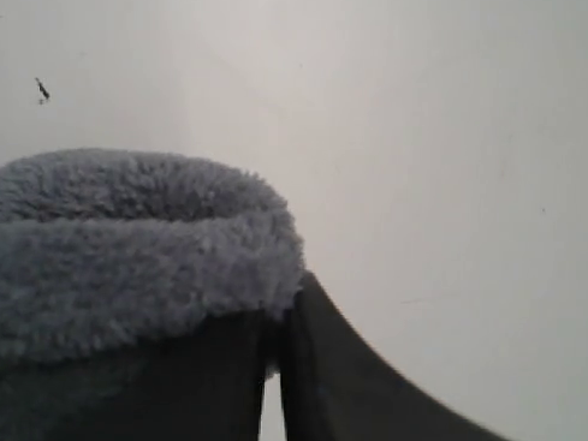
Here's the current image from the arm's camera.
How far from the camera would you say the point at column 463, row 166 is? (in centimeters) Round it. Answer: 24
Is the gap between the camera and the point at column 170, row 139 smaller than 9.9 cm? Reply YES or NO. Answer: NO
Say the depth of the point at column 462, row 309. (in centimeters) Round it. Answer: 24
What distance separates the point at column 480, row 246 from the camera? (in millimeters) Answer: 244
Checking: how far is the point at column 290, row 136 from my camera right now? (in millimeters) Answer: 216
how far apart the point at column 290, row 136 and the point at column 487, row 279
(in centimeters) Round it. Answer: 10
